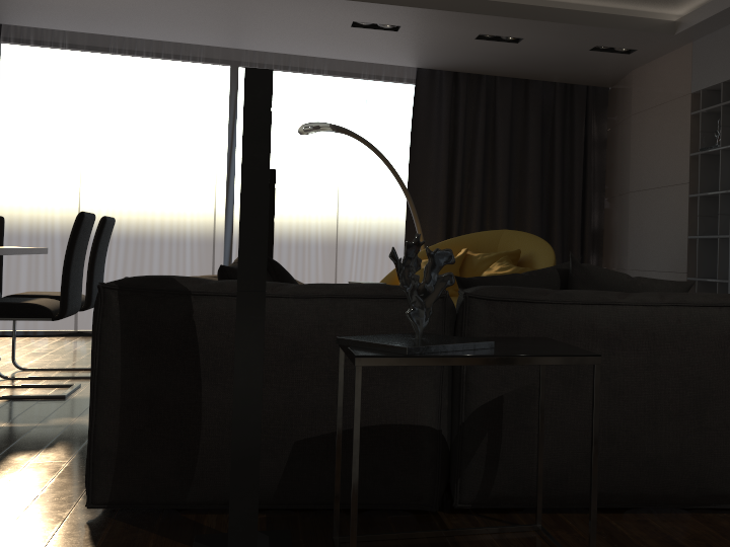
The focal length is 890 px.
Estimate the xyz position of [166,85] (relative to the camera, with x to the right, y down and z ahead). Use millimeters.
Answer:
(-1713, -1658, 8191)

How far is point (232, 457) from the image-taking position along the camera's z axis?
7.90ft

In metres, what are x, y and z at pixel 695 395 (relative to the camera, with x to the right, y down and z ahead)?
(1.01, 0.38, 2.65)

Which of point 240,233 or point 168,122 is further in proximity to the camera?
point 168,122

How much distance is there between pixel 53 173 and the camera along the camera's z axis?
26.4ft

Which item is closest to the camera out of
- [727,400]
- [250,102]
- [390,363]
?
[390,363]

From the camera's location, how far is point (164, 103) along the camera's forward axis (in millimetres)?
8195

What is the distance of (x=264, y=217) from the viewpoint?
240 cm

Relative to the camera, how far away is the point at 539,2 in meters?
6.38

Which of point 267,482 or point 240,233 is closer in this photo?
point 240,233

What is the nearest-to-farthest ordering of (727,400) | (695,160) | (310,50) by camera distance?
1. (727,400)
2. (695,160)
3. (310,50)

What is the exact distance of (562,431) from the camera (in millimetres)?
2670

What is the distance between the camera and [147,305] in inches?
110

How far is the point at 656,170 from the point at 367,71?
9.76 ft

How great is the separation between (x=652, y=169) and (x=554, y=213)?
5.07 ft

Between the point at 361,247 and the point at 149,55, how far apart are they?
8.28 feet

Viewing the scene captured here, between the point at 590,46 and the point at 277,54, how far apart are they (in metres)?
3.02

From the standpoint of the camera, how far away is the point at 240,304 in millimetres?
2398

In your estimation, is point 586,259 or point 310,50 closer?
point 310,50

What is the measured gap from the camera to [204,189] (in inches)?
327

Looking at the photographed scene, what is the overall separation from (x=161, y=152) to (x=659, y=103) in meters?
4.34

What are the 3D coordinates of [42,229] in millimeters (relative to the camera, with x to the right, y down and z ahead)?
(-2669, -382, 8078)

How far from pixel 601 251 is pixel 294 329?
21.6 ft
